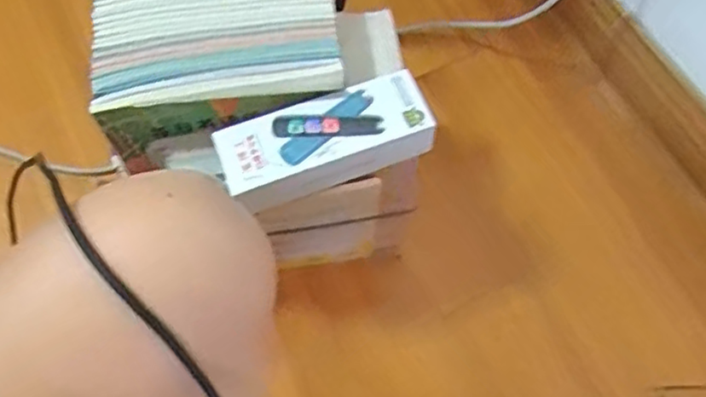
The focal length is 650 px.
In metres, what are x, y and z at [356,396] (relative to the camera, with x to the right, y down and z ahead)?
(0.004, 0.199, 0.652)

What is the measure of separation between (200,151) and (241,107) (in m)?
0.053

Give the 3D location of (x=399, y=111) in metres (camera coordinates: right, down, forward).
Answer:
(0.039, -0.073, 0.540)

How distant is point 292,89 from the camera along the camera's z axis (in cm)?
54.1

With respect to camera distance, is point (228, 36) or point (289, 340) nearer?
point (228, 36)

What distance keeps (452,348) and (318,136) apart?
12.87 inches

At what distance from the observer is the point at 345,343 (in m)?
0.679

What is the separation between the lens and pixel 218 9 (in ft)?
1.841

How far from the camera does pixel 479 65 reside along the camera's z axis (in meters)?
0.875

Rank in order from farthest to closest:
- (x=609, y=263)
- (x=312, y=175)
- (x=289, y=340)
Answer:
(x=609, y=263) → (x=289, y=340) → (x=312, y=175)

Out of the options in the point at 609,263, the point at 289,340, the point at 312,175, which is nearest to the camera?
the point at 312,175

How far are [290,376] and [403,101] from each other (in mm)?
284

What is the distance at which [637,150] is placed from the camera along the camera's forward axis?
2.793ft

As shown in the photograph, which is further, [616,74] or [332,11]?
[616,74]

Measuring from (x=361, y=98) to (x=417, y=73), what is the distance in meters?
0.340

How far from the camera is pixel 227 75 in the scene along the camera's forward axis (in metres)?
0.543

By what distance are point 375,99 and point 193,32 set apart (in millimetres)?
167

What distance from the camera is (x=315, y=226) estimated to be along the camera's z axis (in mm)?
617

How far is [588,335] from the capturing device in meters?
0.764

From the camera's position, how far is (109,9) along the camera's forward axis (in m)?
0.555

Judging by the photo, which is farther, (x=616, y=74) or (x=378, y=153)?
(x=616, y=74)

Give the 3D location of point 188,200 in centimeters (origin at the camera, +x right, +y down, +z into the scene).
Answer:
(-7.5, 0.1, 29.7)
